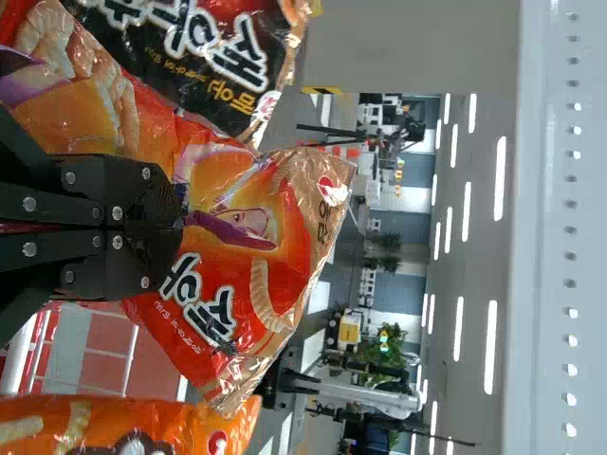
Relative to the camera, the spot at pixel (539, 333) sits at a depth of 21 cm.
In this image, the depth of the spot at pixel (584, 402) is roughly 20 cm.
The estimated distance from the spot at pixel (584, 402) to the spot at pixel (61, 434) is 28 cm.
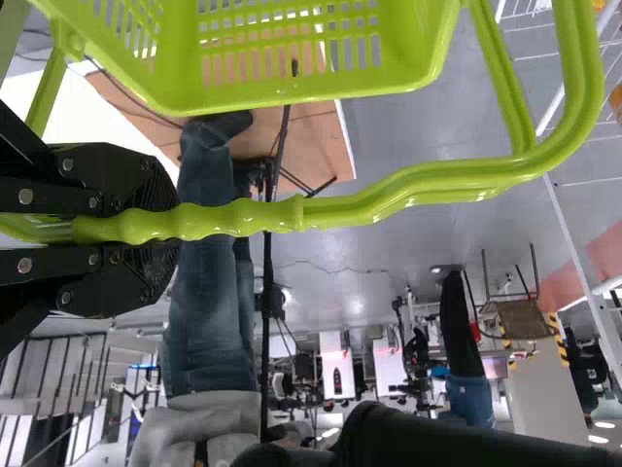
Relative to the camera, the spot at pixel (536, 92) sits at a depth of 152 cm.
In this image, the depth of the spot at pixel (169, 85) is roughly 35 cm.
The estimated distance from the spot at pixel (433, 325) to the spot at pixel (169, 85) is 501 cm.
